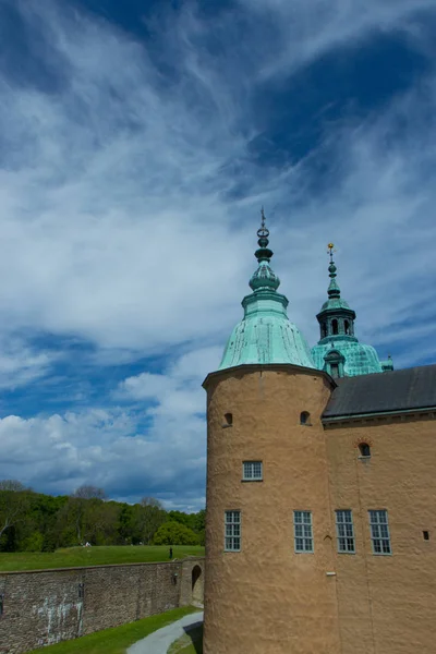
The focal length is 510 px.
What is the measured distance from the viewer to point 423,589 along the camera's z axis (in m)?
20.5

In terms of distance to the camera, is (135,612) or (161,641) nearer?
(161,641)

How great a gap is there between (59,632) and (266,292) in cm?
2254

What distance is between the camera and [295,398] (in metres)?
24.6

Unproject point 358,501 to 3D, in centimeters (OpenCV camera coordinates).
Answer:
(636, 795, 2302)

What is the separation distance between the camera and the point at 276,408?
24.1m

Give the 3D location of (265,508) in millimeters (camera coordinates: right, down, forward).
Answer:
(2124, 8128, 22688)

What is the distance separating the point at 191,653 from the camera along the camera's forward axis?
2544 cm

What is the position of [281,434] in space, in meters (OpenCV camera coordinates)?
(2.99, 5.04, 23.78)

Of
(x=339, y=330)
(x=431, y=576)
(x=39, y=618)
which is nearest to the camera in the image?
(x=431, y=576)

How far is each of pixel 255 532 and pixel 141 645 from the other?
12153 millimetres

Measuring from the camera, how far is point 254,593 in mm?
21750

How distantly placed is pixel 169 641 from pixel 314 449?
49.1 feet

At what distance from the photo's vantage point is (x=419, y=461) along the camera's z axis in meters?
22.0

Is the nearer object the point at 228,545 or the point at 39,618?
the point at 228,545

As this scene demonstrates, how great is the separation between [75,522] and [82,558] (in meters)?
27.8

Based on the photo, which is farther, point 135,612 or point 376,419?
point 135,612

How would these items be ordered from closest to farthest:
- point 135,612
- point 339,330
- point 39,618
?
point 39,618
point 135,612
point 339,330

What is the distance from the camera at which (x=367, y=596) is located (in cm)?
2167

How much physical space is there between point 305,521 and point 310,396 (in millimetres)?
5804

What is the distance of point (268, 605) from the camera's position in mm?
21406

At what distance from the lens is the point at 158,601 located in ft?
128

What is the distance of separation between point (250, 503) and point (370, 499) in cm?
538
